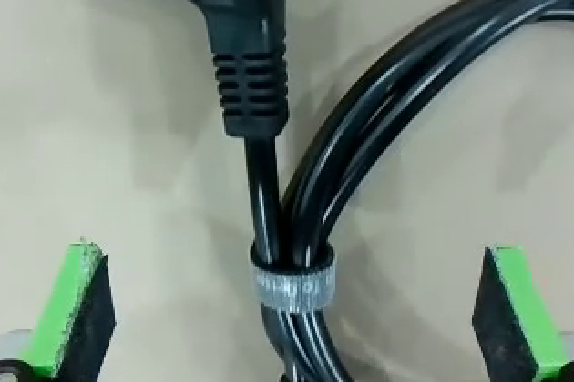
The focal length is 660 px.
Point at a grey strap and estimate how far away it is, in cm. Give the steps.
Position in the image: (288, 282)
Endpoints: (256, 287), (334, 286)
Span in pixels = √((334 - 256)² + (287 - 286)²) = 78 px
Physical span ≈ 1.9 cm
Depth = focal length · physical span / span in pixels = 660 · 1.9 / 78 = 16.1 cm
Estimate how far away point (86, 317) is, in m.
0.11
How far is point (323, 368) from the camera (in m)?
0.16
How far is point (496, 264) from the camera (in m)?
0.12
